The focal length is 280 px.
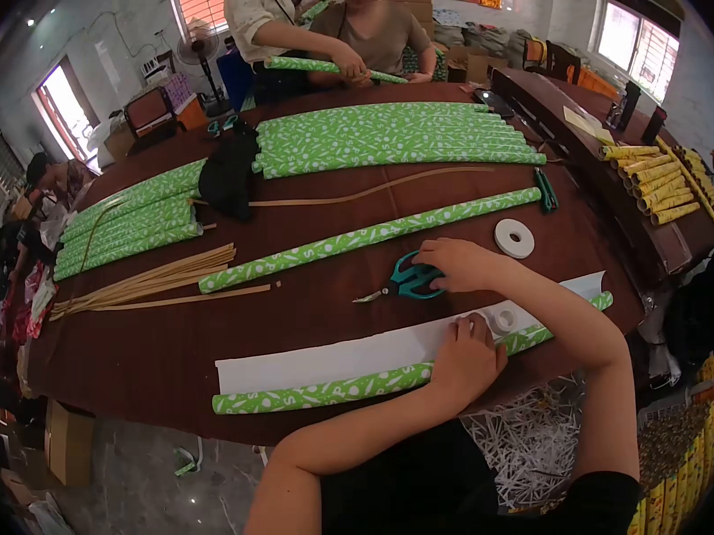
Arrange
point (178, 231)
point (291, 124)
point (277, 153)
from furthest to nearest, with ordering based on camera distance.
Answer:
point (291, 124) > point (277, 153) > point (178, 231)

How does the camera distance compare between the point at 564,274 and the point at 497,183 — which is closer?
the point at 564,274

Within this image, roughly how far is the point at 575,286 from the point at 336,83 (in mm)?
912

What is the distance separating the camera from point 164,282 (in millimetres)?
431

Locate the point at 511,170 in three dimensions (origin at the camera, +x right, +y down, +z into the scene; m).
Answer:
(0.369, -0.231, 0.548)

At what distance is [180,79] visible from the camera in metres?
1.74

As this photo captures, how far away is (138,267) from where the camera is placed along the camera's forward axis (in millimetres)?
459

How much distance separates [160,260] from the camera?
47.0 cm

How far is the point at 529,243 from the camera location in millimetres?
438

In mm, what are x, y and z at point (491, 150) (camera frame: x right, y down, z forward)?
(318, -275, 550)

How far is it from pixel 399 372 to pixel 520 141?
2.139 feet

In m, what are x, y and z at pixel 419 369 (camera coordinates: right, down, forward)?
(0.081, 0.133, 0.334)

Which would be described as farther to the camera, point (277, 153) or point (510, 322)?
point (277, 153)

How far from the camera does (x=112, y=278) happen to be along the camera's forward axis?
0.44 meters

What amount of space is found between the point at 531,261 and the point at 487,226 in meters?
0.11

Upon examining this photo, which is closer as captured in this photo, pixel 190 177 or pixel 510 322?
pixel 510 322

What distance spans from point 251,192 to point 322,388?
0.44 metres

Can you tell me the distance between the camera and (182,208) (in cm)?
52.8

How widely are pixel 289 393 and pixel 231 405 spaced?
92 millimetres

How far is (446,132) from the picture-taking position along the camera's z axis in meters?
0.59

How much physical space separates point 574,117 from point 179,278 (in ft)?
3.83

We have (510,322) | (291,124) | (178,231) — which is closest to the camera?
(510,322)

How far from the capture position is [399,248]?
0.46 m
